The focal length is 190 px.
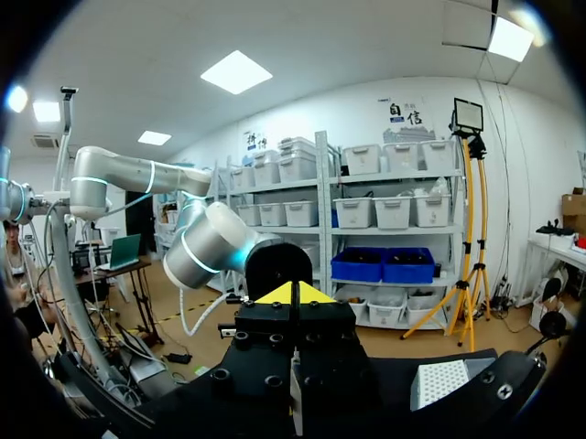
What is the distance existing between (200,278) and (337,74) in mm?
2325

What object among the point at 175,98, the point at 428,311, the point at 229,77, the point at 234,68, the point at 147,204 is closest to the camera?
the point at 428,311

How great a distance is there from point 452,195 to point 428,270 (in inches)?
30.59

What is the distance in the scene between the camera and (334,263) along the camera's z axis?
151.7 centimetres

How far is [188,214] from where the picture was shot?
0.45 m

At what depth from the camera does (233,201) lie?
8.073ft

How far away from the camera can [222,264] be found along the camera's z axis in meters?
0.31

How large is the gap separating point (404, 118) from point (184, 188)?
2.11m

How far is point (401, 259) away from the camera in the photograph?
1555 millimetres

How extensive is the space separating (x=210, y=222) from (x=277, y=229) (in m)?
1.56

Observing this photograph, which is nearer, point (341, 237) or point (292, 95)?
point (341, 237)

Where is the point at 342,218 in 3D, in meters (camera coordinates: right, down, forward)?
(0.359, 0.033, 1.490)

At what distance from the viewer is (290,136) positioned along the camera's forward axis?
2353mm

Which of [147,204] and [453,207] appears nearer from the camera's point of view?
[453,207]

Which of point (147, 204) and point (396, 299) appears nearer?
point (396, 299)

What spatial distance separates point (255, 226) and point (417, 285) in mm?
1668

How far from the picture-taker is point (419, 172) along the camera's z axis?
1189mm

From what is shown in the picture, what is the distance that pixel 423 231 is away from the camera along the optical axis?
3.894ft

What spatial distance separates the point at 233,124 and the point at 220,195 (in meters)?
1.39

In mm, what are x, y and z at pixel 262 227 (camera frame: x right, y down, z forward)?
(-356, 137, 1957)

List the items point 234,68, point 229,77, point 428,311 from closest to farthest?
point 428,311
point 234,68
point 229,77

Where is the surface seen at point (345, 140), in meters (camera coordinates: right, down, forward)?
(0.543, -0.823, 2.008)

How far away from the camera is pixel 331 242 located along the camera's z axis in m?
1.61
